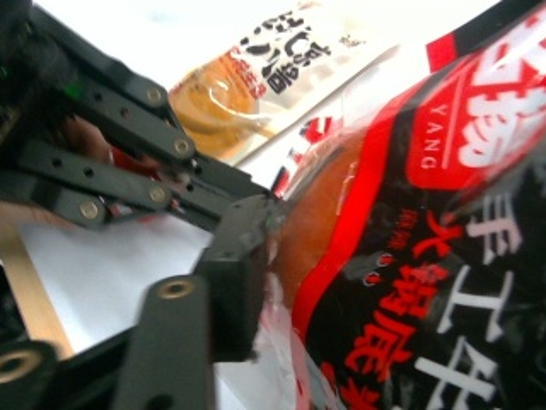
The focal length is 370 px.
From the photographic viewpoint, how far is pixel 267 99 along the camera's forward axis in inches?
7.40

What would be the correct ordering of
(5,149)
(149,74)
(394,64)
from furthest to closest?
(149,74) → (394,64) → (5,149)

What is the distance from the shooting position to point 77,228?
225 millimetres

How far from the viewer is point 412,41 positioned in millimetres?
174

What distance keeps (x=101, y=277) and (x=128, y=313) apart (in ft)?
0.100

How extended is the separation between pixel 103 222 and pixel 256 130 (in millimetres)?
83

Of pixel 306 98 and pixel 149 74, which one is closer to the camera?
pixel 306 98

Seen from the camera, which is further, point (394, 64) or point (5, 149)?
point (394, 64)

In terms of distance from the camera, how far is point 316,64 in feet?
0.596

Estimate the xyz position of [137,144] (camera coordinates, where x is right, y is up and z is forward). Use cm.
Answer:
(-5.1, 2.3, 14.7)

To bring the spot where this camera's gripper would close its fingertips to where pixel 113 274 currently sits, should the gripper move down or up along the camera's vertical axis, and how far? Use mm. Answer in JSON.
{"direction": "down", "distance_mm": 29}

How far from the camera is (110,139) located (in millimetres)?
161

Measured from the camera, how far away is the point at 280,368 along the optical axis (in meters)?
0.136

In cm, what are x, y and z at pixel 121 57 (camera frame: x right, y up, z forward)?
(-11.4, 11.3, 29.3)

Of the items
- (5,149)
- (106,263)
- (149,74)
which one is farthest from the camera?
(149,74)

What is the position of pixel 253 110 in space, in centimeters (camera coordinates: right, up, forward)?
(-0.9, 4.8, 18.8)

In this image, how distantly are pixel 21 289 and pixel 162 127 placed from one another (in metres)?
0.150

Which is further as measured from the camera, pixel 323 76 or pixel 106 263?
pixel 106 263

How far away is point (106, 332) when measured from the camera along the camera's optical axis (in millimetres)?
183

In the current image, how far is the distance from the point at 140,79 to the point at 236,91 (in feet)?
0.196

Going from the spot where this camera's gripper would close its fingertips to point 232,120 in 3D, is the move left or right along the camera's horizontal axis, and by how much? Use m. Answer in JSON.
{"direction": "left", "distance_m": 0.039}

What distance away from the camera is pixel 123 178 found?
0.135 meters

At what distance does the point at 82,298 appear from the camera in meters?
0.200

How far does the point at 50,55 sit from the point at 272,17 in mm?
120

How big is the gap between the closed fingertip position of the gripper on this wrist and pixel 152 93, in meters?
0.088

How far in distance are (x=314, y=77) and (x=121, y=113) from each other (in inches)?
3.52

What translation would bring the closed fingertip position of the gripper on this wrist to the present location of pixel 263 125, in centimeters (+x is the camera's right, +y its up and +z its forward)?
(-2.3, 4.5, 7.2)
